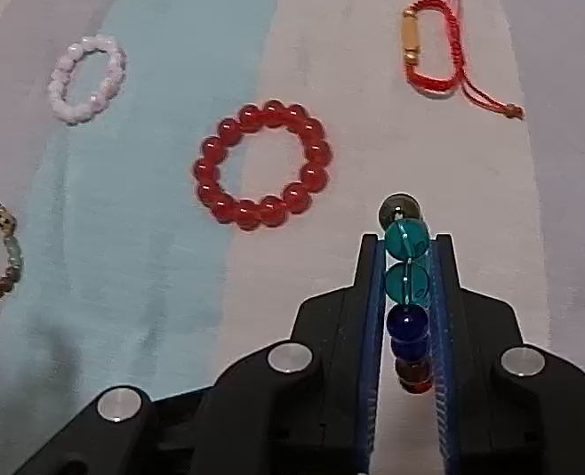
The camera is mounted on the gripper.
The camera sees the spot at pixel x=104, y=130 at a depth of 33.1 cm.
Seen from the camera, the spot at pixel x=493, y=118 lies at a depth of 26.1 cm.
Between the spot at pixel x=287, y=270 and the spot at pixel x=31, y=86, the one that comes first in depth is the spot at pixel x=287, y=270.
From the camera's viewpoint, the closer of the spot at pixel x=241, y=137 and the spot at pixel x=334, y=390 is the spot at pixel x=334, y=390.
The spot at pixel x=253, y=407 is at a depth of 7.4 cm.
